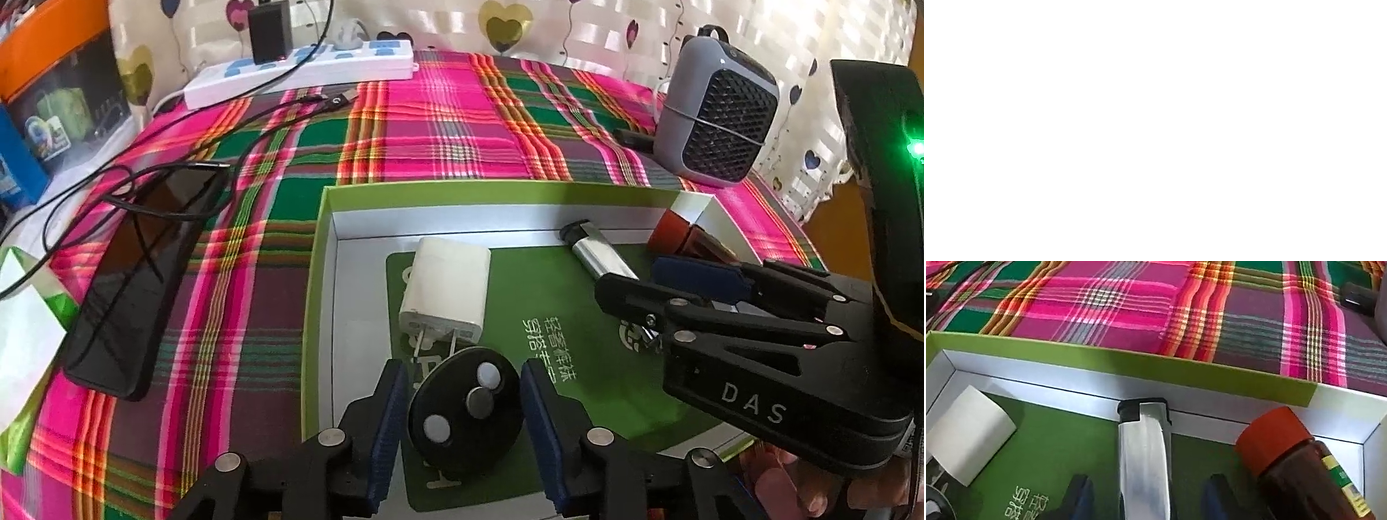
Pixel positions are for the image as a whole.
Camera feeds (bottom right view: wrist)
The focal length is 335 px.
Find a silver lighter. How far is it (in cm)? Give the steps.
Position in the image: (1145, 486)
Edges: (1119, 489), (1171, 488)
Apparent size = √((1171 − 1119)² + (489 − 488)²) = 52 px
Physical size ≈ 2.0 cm
Depth = focal length × physical size ÷ apparent size = 335 × 2.0 ÷ 52 = 12.9 cm
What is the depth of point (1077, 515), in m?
0.094
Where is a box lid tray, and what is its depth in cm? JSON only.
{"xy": [1095, 352], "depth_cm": 13.7}
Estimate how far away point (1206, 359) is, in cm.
17.3
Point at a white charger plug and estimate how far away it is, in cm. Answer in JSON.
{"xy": [969, 434], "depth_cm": 13.4}
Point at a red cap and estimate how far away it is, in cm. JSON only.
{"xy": [1274, 441], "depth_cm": 11.0}
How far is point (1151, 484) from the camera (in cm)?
12.4
